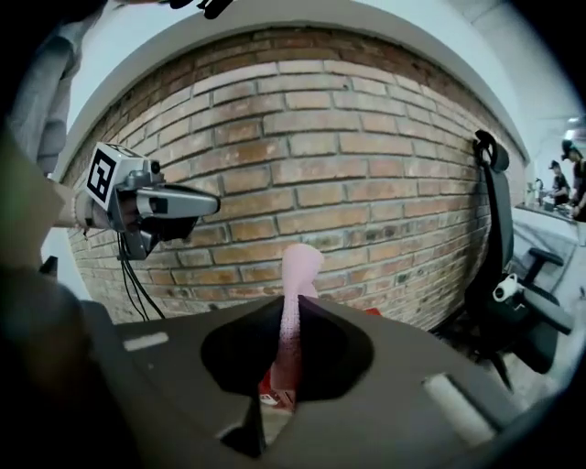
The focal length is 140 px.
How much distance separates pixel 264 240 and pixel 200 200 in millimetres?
206

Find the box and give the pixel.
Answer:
[272, 387]

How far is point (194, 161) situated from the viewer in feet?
0.936

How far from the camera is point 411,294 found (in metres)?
0.422

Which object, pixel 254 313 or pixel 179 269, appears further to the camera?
pixel 179 269

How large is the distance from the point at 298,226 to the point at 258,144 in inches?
8.59

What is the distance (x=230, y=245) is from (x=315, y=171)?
0.281m

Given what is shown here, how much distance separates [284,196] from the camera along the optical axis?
0.319 m

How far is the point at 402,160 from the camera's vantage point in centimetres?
30.5

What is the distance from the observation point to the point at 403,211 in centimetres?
34.0

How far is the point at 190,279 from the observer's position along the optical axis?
361 millimetres

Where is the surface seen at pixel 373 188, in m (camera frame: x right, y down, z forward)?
(0.206, -0.109, 0.322)

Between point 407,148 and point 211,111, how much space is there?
1.779 feet

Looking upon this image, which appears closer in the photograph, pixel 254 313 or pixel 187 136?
pixel 254 313

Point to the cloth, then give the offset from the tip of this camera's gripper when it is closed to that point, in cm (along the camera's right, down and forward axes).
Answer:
(298, 272), offset (1.1, -1.7, 0.9)

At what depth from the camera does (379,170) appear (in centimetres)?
31.1

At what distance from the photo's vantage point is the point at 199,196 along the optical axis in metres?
0.154

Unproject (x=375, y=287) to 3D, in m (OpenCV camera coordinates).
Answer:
(0.270, 0.187, 0.396)

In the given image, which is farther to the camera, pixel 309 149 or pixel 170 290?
pixel 170 290
